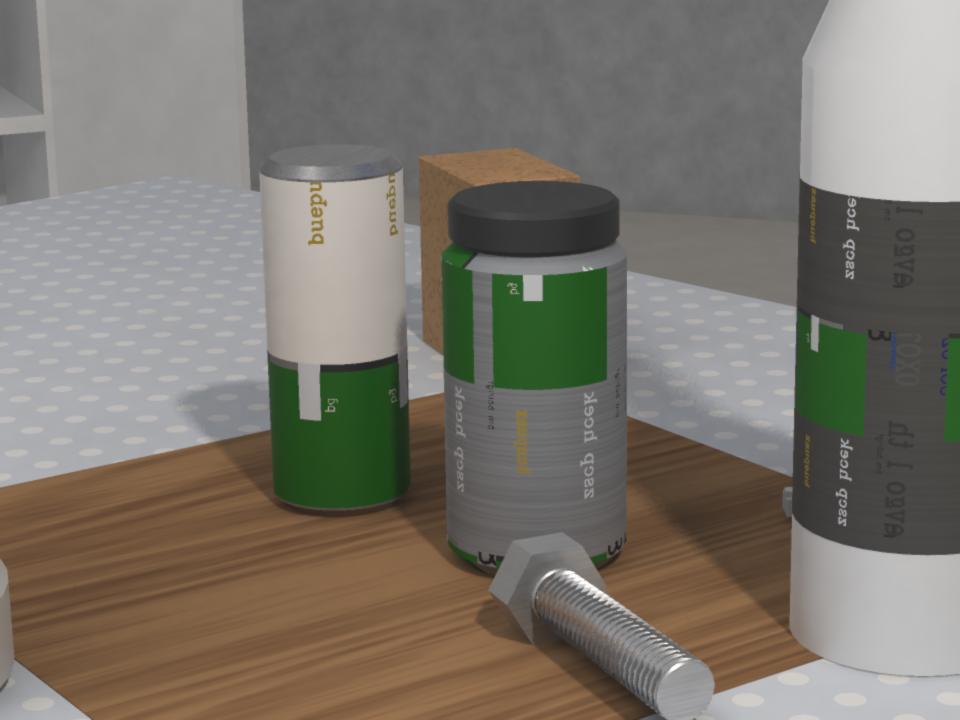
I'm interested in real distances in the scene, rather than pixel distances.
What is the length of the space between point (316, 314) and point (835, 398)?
217 mm

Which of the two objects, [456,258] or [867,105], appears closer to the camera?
[867,105]

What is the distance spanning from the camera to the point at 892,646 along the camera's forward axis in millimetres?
693

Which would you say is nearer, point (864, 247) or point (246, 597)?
point (864, 247)

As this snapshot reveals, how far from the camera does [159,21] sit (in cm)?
223.6

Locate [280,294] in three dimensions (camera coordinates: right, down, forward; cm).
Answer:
(-7.3, -2.4, 82.3)

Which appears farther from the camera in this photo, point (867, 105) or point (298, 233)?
point (298, 233)

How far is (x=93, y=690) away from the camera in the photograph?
27.31 inches

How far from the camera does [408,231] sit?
1.32 meters

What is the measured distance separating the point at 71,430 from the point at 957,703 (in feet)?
1.41

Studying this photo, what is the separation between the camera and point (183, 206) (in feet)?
4.60

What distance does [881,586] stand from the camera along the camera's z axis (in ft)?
2.26

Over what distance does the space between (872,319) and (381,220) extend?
0.22m

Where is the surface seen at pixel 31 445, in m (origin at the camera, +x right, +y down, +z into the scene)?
(-0.188, 0.036, 0.936)

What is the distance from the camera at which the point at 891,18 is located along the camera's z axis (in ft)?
2.13

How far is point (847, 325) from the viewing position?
0.67 meters

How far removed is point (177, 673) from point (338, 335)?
6.42 inches
